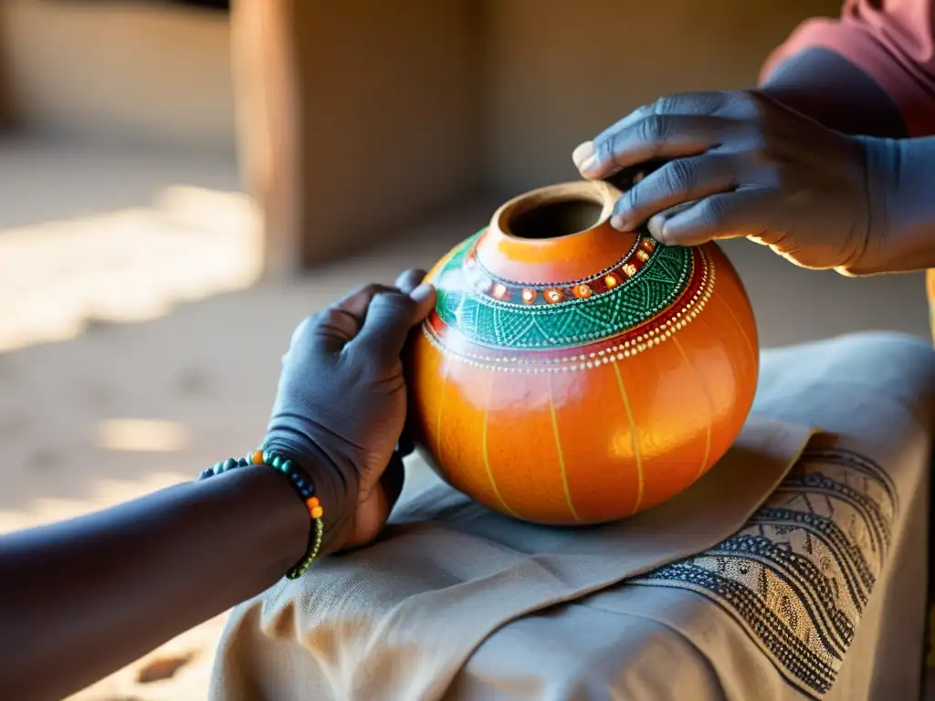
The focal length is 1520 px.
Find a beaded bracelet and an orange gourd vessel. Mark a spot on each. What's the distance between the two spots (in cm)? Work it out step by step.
Beaded bracelet: pixel (299, 488), depth ≈ 81.2 cm
Orange gourd vessel: pixel (581, 363), depth ≈ 82.5 cm
Difference across the image ≈ 16.5 cm
Depth difference = 82.5 - 81.2 = 1.3 cm
Total distance = √(difference across the image² + depth difference²) = √(16.5² + 1.3²) = 16.6 cm
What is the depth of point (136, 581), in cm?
74.1
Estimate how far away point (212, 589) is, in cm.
77.3
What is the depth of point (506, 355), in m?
0.837
